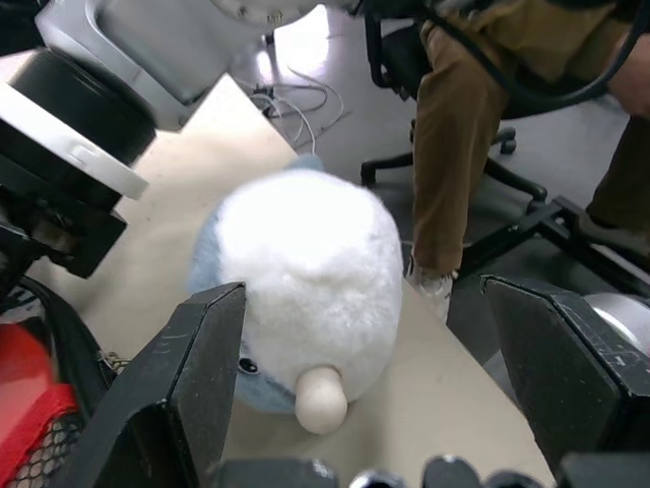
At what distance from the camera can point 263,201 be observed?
4.94 inches

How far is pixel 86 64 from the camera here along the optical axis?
13.5cm

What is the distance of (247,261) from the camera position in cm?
11.6

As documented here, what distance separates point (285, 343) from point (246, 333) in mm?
12

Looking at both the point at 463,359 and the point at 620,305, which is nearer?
the point at 463,359

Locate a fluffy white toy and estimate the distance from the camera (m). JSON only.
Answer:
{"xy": [306, 285], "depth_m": 0.113}

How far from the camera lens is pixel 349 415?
0.159 metres

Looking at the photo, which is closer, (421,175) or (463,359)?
(463,359)

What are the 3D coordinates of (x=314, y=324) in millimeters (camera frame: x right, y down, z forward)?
(-3, 22, 114)

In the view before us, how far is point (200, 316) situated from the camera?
0.249ft

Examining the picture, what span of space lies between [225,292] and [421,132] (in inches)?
32.04

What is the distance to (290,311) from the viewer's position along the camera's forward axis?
0.113 metres

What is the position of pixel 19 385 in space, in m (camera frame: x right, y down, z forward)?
(-0.115, 0.053, 0.150)

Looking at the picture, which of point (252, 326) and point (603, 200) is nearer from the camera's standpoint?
point (252, 326)

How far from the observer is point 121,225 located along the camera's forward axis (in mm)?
157

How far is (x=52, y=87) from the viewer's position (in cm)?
13.2

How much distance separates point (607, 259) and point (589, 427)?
4.534 feet

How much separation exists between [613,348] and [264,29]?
151 mm
